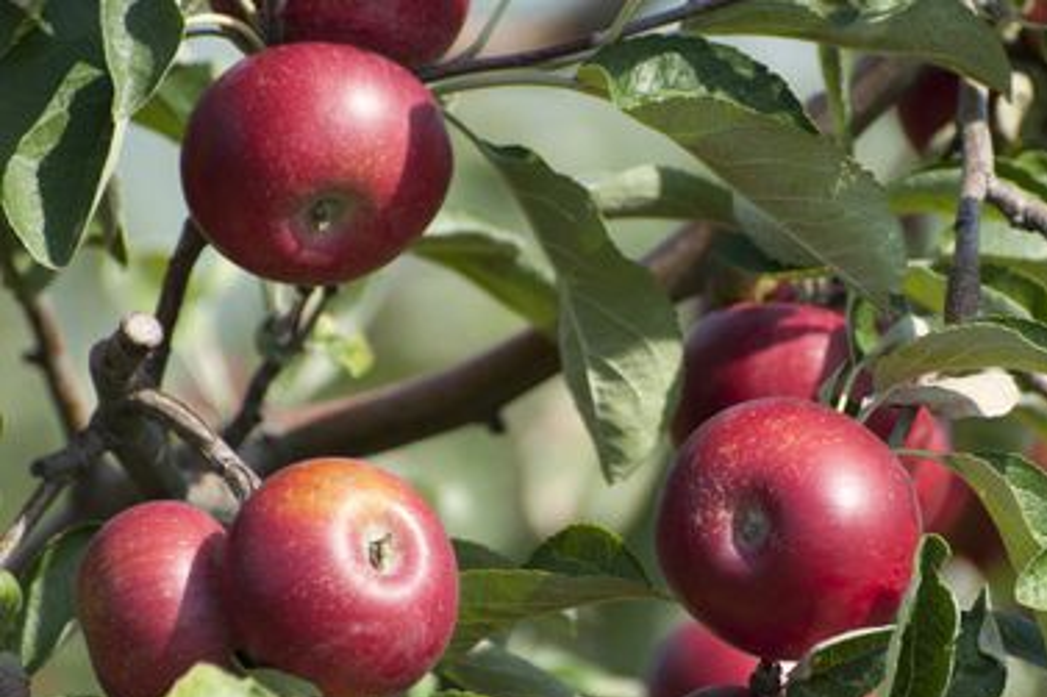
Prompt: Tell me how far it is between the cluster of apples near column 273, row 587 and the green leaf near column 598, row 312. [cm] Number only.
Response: 24.5

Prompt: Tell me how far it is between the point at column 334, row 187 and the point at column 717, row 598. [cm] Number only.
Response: 15.4

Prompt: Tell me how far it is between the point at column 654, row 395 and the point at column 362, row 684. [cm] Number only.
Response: 22.9

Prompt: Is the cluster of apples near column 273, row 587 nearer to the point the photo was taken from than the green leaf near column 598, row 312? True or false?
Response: True

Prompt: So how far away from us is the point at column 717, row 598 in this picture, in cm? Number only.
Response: 108.1

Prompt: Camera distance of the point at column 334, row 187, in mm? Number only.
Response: 1078

